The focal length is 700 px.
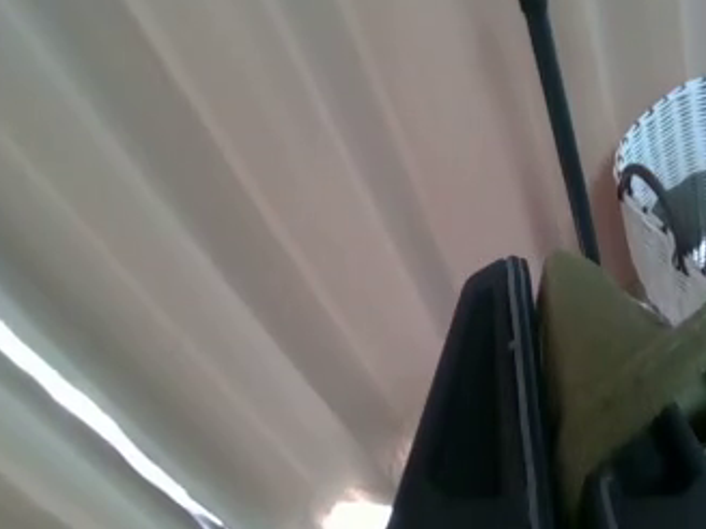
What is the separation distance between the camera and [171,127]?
2.531 feet

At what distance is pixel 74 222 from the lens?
78.1 centimetres

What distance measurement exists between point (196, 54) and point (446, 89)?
0.30m

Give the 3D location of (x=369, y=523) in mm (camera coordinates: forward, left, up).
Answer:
(1160, -26, -426)

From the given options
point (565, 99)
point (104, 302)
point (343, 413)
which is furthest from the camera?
point (343, 413)

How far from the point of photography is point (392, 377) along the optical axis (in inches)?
42.25

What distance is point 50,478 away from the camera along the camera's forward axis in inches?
34.22

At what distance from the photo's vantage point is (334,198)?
870 millimetres

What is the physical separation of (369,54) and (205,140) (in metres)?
0.21

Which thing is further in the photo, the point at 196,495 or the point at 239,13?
the point at 196,495

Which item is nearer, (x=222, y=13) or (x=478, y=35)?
(x=222, y=13)

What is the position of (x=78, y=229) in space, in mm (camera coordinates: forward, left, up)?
(787, 274, 35)

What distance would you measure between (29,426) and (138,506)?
18.0 cm

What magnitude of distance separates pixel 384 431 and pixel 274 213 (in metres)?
0.42

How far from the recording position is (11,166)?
2.403 ft

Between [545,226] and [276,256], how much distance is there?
428 millimetres

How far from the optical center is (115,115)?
2.375 ft

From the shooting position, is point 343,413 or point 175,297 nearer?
point 175,297

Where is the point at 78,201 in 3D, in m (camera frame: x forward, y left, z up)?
(0.771, 0.267, 0.062)

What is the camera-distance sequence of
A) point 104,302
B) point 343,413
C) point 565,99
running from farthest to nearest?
point 343,413 → point 104,302 → point 565,99

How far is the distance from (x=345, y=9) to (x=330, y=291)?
34.8cm

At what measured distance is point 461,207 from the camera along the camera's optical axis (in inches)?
39.23

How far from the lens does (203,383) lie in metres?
0.93
